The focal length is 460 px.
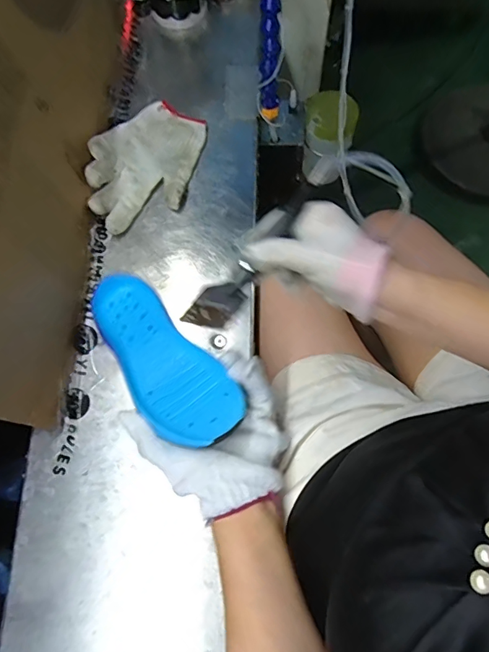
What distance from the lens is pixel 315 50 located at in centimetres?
85.9

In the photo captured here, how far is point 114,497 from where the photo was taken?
1.614 ft

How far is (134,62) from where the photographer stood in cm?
64.3

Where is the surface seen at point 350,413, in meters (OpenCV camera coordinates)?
(0.108, 0.089, 0.470)

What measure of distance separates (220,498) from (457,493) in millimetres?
201

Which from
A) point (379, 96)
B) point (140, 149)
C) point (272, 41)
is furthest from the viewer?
point (379, 96)

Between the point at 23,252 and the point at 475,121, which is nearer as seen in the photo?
the point at 23,252

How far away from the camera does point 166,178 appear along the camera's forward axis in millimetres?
583

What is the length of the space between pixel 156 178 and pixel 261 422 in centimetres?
33.7

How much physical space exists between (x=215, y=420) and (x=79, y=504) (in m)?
0.19

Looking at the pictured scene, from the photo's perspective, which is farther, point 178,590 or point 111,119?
point 111,119

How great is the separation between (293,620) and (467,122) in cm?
135.9

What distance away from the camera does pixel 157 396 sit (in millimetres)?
449

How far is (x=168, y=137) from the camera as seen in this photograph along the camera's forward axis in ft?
1.97

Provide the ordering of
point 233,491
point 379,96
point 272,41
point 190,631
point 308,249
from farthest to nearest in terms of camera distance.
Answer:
point 379,96, point 272,41, point 190,631, point 233,491, point 308,249

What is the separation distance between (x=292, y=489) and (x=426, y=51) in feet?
4.01

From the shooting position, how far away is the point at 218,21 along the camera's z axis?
684 mm

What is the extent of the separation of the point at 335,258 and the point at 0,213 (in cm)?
27.6

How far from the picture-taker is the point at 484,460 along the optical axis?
0.884 ft

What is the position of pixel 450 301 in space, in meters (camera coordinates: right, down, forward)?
(0.152, -0.018, 0.338)

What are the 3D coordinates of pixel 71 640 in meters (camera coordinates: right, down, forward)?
(-0.168, 0.305, 0.455)

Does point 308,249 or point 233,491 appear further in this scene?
point 233,491

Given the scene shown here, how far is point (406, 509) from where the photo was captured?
28.2cm
